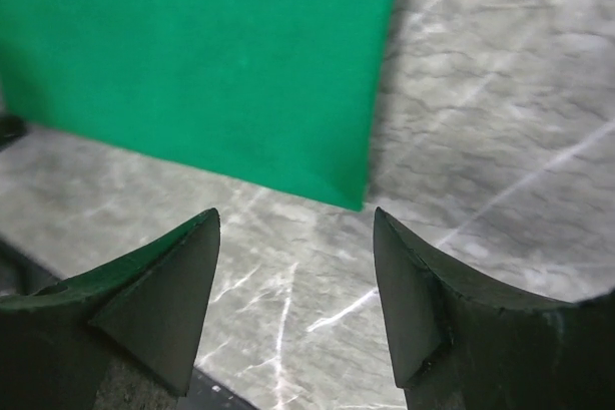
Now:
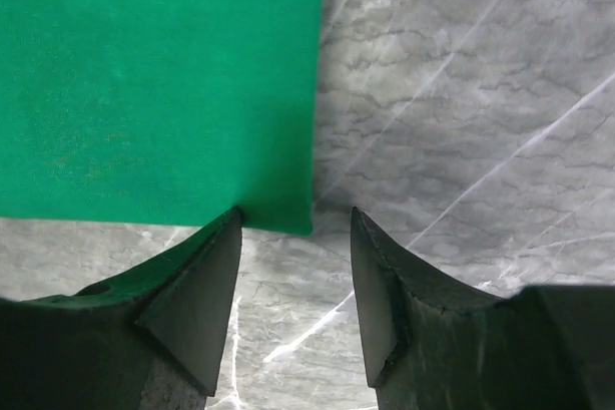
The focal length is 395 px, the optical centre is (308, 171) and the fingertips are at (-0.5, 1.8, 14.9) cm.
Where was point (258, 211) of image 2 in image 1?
[322, 186]
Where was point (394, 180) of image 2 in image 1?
[435, 176]
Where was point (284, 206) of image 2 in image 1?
[343, 185]
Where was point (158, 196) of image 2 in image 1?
[251, 159]
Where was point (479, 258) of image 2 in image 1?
[507, 265]
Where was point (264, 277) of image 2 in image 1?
[319, 247]
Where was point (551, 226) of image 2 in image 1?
[579, 244]
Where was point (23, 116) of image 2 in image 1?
[178, 85]
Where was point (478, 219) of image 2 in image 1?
[508, 225]
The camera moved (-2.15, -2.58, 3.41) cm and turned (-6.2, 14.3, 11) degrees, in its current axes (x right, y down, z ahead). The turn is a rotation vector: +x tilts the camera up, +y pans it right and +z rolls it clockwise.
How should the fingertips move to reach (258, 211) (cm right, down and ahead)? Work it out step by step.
Match in image 1: (322, 186)
Lens distortion: small
With the camera's turn undone = (322, 186) rotated by (6.2, -14.3, -11) degrees = (221, 150)
Disparity in y = 150 - 211 = -61 px
Pixels from centre = 150 - 171 = -21 px
Depth = (focal length * move down - pixels from centre * move ahead) / disparity = (395 * (-2.58) - (-21) * 3.41) / (-61) = (-1019.1 - (-71.61)) / (-61) = -947.49 / (-61) = 15.5 cm
Right of the camera = (x - centre x) * depth / focal length = (258 - 308) * 15.5 / 395 = -2.0 cm
Down from the camera = (y - centre y) * depth / focal length = (211 - 171) * 15.5 / 395 = 1.6 cm
From the fingertips = (right, down, depth) - fingertips = (-2.0, 1.6, 15.5) - (-0.5, 1.8, 14.9) = (-1.5, -0.2, 0.6) cm
If I closed now, would that point be between the fingertips? maybe
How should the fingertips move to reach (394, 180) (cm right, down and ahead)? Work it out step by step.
Match in image 1: (435, 176)
Lens distortion: small
With the camera's turn undone = (435, 176) rotated by (6.2, -14.3, -11) degrees = (328, 120)
Disparity in x = 328 - 394 = -66 px
Pixels from centre = 328 - 308 = 20 px
Depth = (focal length * move right - pixels from centre * move ahead) / disparity = (395 * (-2.15) - 20 * 3.41) / (-66) = (-849.25 - 68.2) / (-66) = -917.45 / (-66) = 13.9 cm
Right of the camera = (x - centre x) * depth / focal length = (394 - 308) * 13.9 / 395 = 3.0 cm
Down from the camera = (y - centre y) * depth / focal length = (180 - 171) * 13.9 / 395 = 0.3 cm
From the fingertips = (right, down, depth) - fingertips = (3.0, 0.3, 13.9) - (-0.5, 1.8, 14.9) = (3.5, -1.5, -1.0) cm
If I closed now, would that point be between the fingertips? maybe
